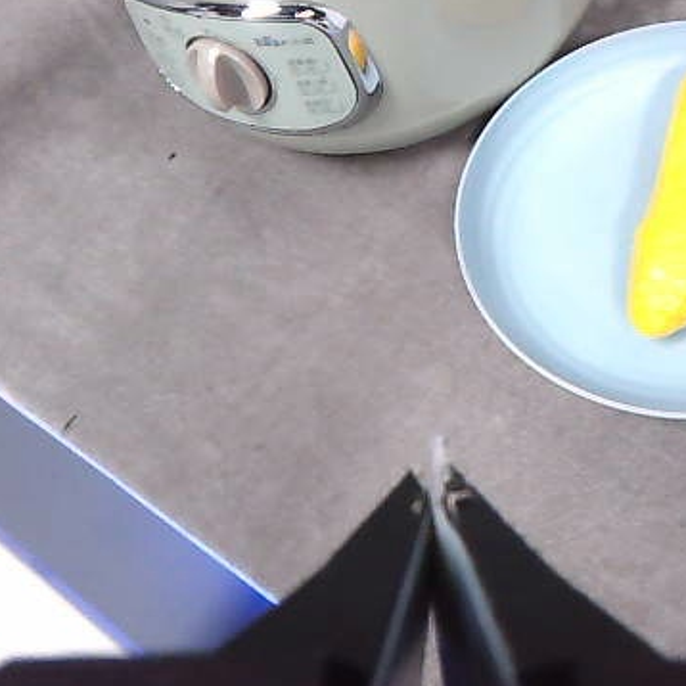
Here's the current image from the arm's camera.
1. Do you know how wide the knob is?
3.8 cm.
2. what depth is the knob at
37.3 cm.
